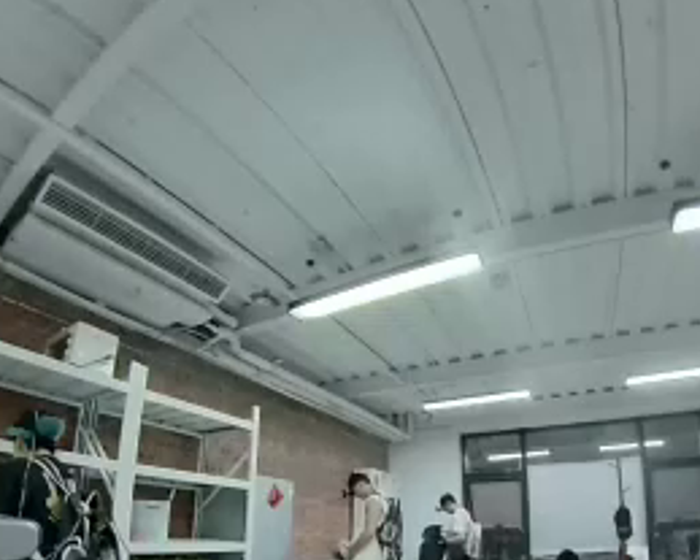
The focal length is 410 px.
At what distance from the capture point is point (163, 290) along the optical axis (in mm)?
2450

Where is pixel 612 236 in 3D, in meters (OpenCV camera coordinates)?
(1.444, -0.315, 2.168)

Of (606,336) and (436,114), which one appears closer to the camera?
(436,114)

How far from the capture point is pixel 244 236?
260.7 centimetres

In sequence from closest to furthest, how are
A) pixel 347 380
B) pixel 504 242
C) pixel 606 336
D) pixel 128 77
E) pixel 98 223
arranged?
pixel 128 77, pixel 98 223, pixel 504 242, pixel 606 336, pixel 347 380

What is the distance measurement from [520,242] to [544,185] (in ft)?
1.137

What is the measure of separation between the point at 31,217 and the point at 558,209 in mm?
2831

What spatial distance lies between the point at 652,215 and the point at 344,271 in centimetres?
192.8

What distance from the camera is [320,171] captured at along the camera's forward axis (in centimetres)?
220.3

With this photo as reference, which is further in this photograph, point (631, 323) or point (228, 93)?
point (631, 323)

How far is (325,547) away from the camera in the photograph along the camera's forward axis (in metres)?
3.815

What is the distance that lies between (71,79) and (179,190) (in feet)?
2.689

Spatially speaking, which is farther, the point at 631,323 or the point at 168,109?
the point at 631,323

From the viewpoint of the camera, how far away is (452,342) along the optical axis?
385.0 centimetres

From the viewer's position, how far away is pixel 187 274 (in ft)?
8.085

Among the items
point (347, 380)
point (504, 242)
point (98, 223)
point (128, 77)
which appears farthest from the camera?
point (347, 380)

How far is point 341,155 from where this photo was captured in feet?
6.954

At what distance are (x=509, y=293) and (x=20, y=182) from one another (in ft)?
10.519

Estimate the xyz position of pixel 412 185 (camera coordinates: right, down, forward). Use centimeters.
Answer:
(33.1, -51.2, 227.9)

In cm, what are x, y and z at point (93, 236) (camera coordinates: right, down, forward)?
(-137.9, -31.2, 206.1)

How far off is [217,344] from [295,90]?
201.0 cm

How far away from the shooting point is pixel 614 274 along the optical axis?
9.234 ft

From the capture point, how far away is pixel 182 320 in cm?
277.5
